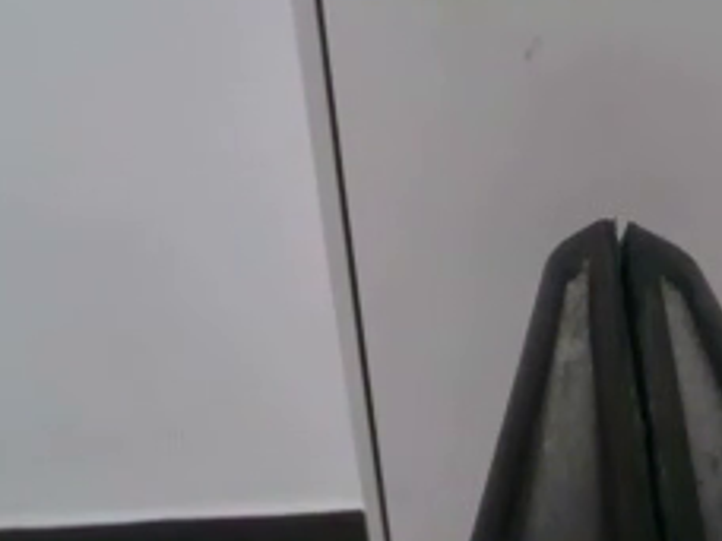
The nearer to the camera, of the point at <286, 112> and the point at <400, 112>, is the point at <400, 112>.
The offset in depth of the point at <337, 397> relative to the point at <435, 374> is 38.6 cm.
Along the camera's viewing axis, the point at <20, 52> is 71.6 cm out.
The scene depth at the point at <261, 229> is 79.2 cm.
The point at <286, 112> and the point at <394, 245> are 28.7 cm apart.
Measured from the camera, the point at <394, 245> is 46.0 cm away.
